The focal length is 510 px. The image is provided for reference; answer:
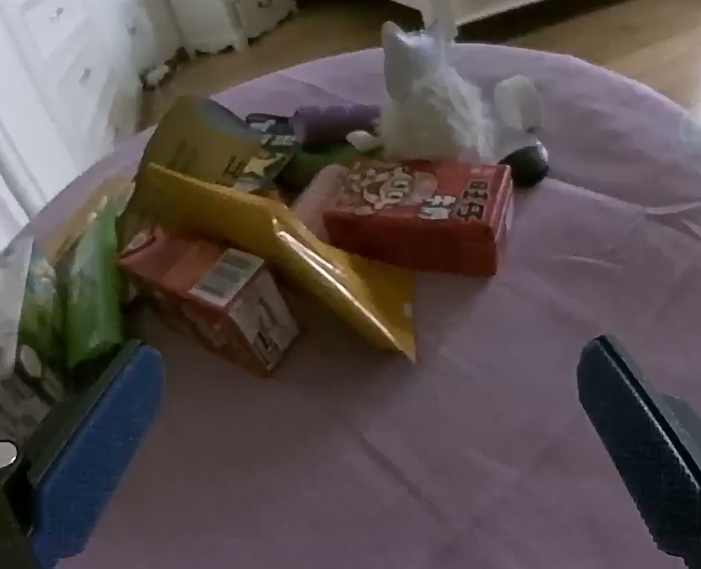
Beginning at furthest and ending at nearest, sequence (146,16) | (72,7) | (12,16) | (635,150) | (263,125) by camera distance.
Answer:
(146,16) → (72,7) → (12,16) → (263,125) → (635,150)

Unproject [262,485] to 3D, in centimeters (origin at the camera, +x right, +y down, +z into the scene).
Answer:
(-3.6, 8.3, 19.7)

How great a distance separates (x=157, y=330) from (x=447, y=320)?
0.16m

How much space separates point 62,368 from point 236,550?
140 mm

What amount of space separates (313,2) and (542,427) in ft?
10.02

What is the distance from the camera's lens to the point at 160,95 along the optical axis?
2258mm

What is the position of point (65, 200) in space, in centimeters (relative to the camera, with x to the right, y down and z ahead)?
(-26.5, -6.9, 41.8)

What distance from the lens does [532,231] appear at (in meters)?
0.25

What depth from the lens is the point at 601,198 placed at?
9.93 inches

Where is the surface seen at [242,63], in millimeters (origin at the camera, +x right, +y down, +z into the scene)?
(-535, -1060, 2286)

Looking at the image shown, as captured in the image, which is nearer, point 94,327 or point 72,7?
point 94,327

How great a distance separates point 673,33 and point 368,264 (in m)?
1.93

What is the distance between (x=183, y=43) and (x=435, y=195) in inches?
111.35

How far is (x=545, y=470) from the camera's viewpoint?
170 mm

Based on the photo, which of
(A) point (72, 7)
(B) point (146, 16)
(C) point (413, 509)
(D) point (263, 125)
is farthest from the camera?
(B) point (146, 16)

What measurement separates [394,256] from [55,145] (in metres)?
1.01

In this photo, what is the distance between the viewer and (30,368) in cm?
21.8

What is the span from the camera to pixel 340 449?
0.20 m

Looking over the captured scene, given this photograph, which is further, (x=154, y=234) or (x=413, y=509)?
(x=154, y=234)

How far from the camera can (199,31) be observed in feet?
8.08

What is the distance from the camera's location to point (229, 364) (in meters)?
0.25

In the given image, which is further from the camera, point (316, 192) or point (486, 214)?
point (316, 192)

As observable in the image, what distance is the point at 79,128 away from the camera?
1.18 m
